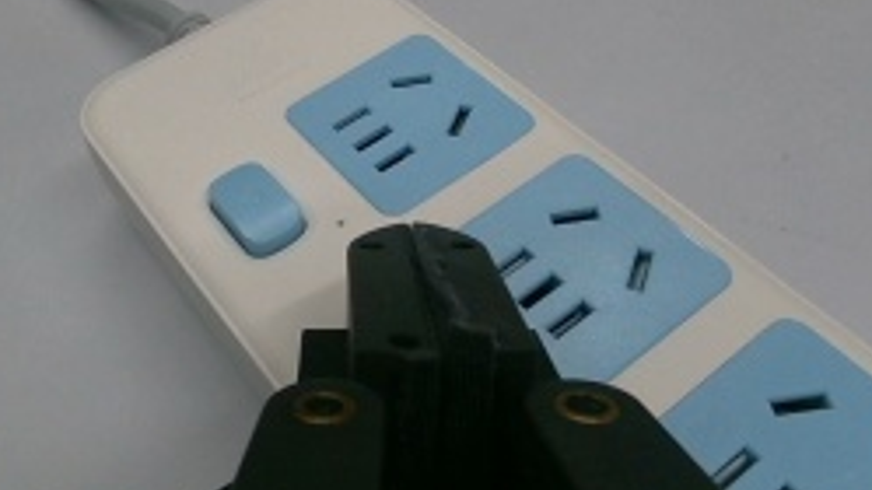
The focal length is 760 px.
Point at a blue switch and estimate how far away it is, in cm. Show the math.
Pixel: (257, 204)
Opposite edges: (231, 234), (278, 187)
Apparent span = sqrt((278 - 231)^2 + (234 - 187)^2) = 66 px
True span ≈ 1.2 cm
Depth = focal length * true span / apparent span = 760 * 1.2 / 66 = 13.8 cm
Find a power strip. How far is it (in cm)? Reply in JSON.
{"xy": [593, 271], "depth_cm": 11.5}
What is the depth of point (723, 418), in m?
0.10
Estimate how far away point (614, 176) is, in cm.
12.5
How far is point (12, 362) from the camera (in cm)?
15.1
